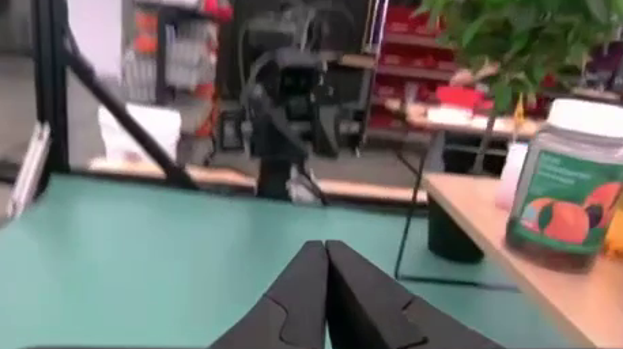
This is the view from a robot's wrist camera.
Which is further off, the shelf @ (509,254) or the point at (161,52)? That would be the point at (161,52).
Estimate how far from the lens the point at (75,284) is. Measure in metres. The point at (75,284) sits about 0.456 m away.
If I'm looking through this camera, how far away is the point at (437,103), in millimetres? Maybe 2884 mm.
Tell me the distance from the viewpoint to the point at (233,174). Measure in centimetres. It's 83.7 cm away.
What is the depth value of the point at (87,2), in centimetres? Roughly 354.3 cm.
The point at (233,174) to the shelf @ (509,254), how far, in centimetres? About 58.4 cm apart.
